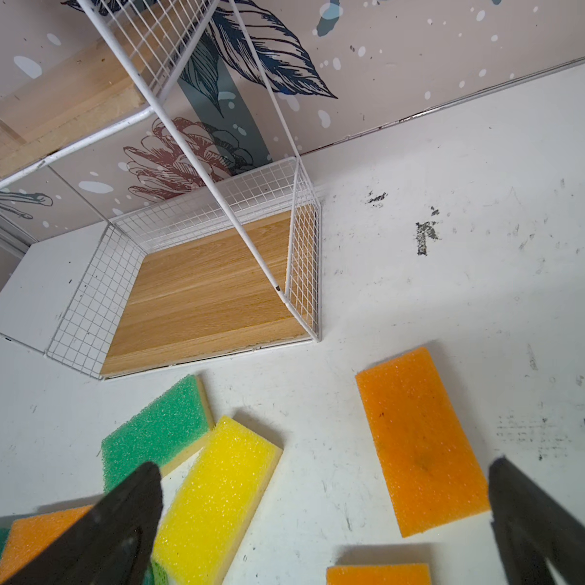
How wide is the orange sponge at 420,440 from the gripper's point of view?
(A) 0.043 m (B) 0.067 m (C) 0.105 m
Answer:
B
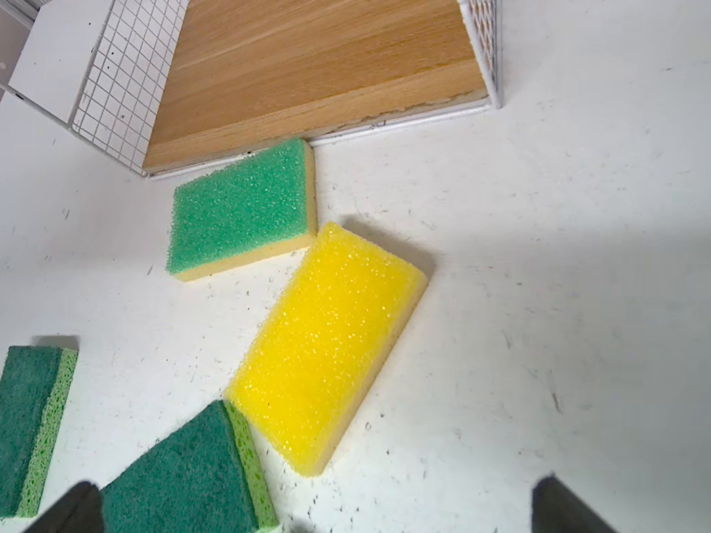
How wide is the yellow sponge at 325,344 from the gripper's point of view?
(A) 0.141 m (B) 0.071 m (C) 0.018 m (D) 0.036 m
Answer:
B
